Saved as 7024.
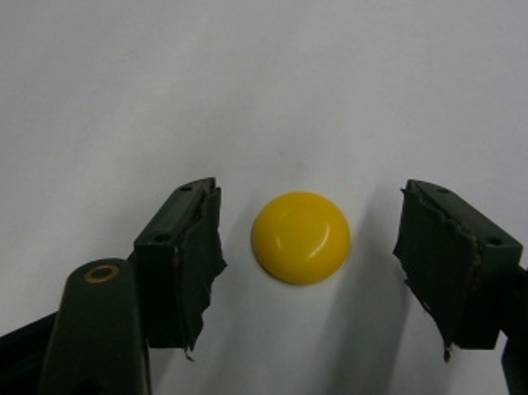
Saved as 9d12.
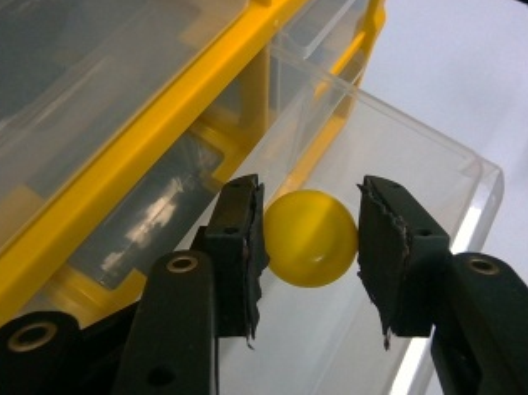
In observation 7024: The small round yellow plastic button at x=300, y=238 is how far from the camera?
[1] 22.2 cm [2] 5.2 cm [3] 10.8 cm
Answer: [3] 10.8 cm
